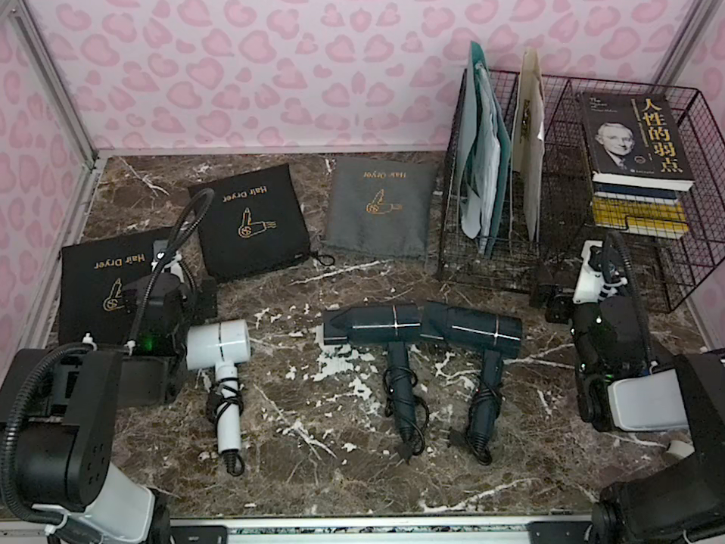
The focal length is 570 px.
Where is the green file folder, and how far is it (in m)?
(485, 193), 0.921 m
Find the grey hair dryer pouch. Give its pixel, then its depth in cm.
(375, 206), 113.5 cm
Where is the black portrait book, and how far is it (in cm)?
(631, 140), 93.5 cm
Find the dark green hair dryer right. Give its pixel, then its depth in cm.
(498, 333), 89.3 cm
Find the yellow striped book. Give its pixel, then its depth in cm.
(654, 210), 97.2 cm
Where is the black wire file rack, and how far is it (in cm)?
(623, 189), 88.8 cm
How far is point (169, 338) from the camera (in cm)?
74.1
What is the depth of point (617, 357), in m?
0.703
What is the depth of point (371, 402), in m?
0.889
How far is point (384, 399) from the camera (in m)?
0.884
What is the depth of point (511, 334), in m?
0.898
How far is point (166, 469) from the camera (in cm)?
82.6
